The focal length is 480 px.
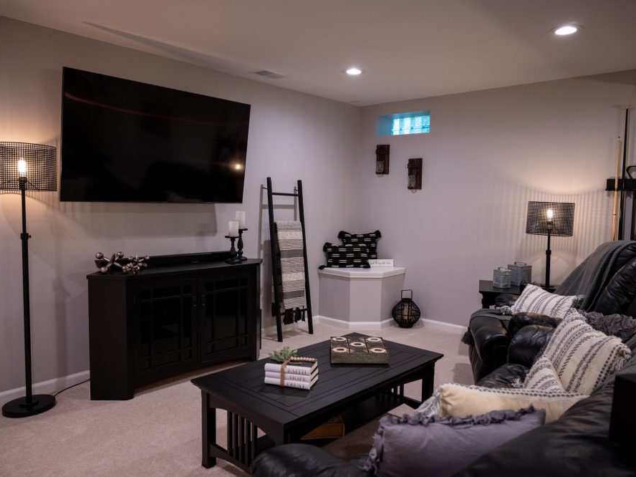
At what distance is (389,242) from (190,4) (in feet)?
11.7

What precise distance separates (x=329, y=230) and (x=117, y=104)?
2.76 meters

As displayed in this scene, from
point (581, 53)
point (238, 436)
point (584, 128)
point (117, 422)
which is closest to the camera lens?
point (238, 436)

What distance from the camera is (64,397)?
11.1ft

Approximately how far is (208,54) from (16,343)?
2.54 meters

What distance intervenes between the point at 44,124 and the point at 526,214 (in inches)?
165

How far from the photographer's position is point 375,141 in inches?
227

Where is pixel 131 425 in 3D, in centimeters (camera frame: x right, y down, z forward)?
(-114, 114, 298)

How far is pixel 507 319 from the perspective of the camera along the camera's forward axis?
329 centimetres

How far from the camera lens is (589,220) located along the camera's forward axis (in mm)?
4302

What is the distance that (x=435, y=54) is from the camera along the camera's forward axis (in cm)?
371

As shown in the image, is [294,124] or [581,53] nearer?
[581,53]

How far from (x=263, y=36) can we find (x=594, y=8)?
6.79 ft

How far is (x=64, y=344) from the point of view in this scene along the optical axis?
355 cm

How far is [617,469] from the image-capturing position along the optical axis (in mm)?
886

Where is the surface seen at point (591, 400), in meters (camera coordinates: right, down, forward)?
(0.70, 0.42, 1.22)

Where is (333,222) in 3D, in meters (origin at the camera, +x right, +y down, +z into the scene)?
(0.18, -0.19, 5.65)

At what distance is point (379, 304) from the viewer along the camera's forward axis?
5257mm

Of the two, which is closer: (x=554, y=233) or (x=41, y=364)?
(x=41, y=364)

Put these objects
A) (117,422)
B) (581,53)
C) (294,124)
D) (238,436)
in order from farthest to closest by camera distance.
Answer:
(294,124) → (581,53) → (117,422) → (238,436)

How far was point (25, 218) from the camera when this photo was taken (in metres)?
3.13

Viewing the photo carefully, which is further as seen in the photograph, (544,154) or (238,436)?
(544,154)

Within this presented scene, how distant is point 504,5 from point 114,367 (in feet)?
11.0
